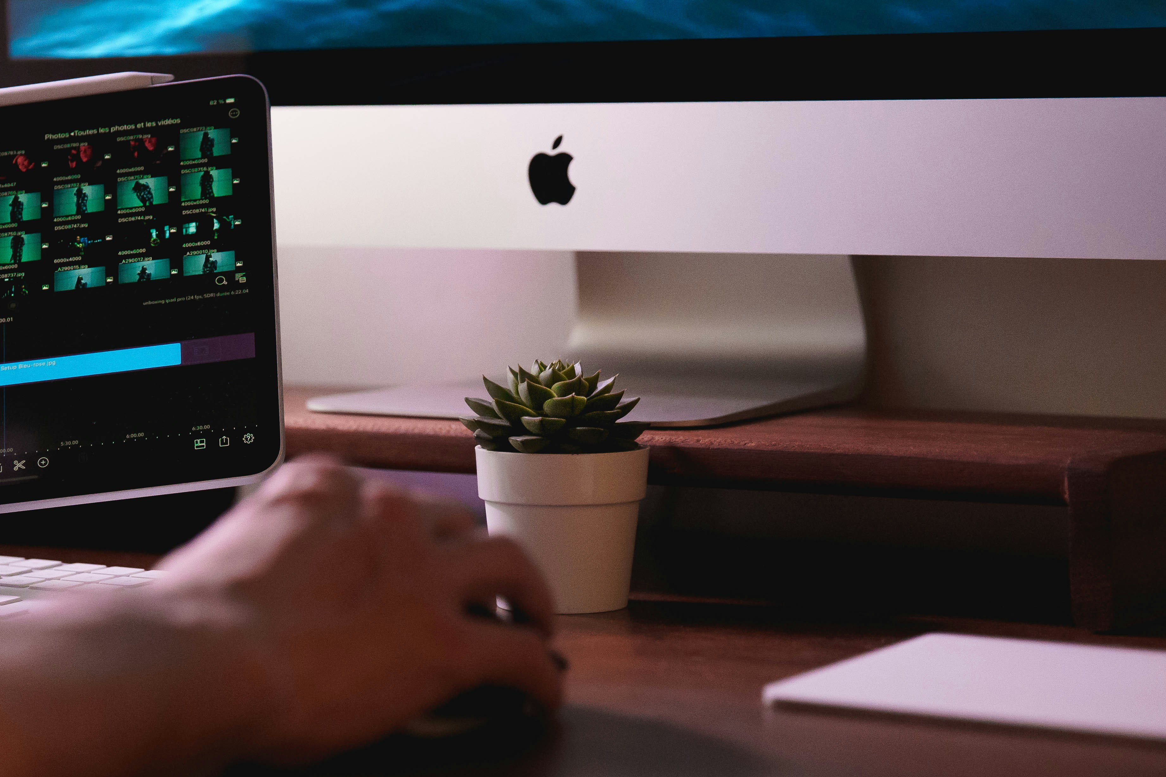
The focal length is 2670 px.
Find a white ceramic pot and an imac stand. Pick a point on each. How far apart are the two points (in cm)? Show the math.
White ceramic pot: at (569, 517), depth ≈ 106.0 cm
Imac stand: at (689, 338), depth ≈ 127.9 cm
Gap across the image ≈ 11.4 cm
Depth gap = 127.9 - 106.0 = 21.9 cm
Distance = √(gap across the image² + depth gap²) = √(11.4² + 21.9²) = 24.7 cm
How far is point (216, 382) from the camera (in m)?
1.076
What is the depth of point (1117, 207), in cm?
106.9
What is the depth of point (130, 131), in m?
1.088
